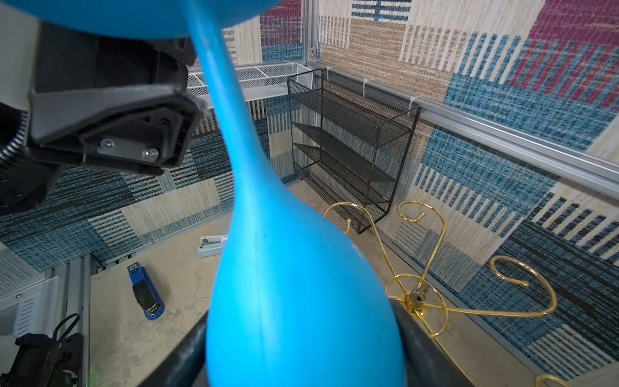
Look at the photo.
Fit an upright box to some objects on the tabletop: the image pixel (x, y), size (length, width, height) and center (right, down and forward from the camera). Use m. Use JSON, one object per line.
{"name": "blue stapler", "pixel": [146, 295], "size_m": [0.139, 0.036, 0.056], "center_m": [-0.393, 0.209, 0.513]}

